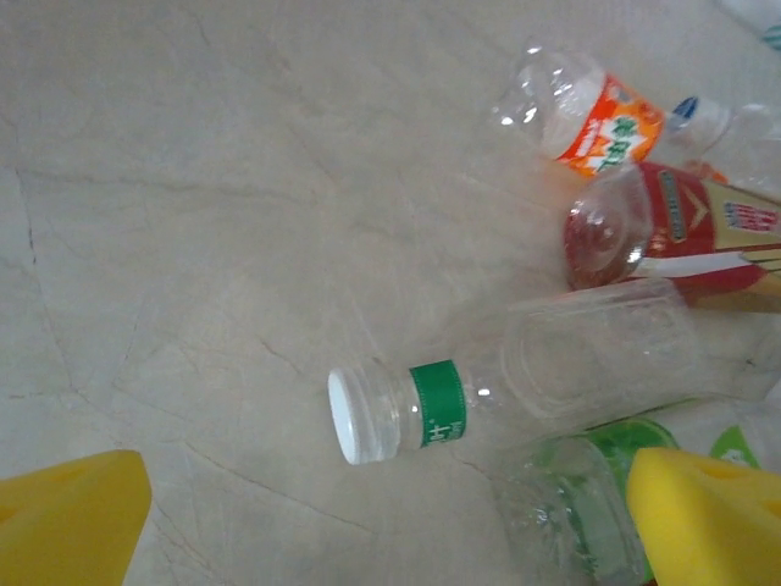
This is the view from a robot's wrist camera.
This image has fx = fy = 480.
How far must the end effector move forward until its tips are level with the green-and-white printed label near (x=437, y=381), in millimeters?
~84 millimeters.
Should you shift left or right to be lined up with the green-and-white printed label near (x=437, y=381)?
Right.
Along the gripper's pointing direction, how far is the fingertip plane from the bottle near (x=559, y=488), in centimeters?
~6.6 centimeters.
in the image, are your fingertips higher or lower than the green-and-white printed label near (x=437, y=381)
Lower.
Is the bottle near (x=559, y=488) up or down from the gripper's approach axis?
Down.
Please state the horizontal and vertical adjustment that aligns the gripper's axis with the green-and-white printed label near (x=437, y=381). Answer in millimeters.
20 millimeters to the right / 39 millimeters down.
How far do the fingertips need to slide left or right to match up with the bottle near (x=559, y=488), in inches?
2.7 inches to the right.
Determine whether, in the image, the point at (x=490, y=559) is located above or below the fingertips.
Below.
